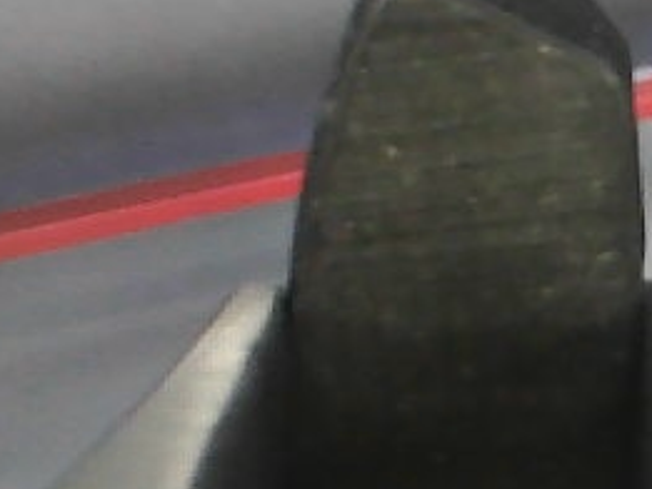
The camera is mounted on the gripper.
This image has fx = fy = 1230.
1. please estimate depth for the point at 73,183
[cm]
63.2 cm.
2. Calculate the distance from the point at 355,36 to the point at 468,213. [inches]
0.7 in.
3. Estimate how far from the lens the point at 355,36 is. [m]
0.109 m.
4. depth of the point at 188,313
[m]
1.631 m.
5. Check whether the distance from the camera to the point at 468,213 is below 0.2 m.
Yes.
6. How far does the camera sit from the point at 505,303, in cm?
11.2 cm.
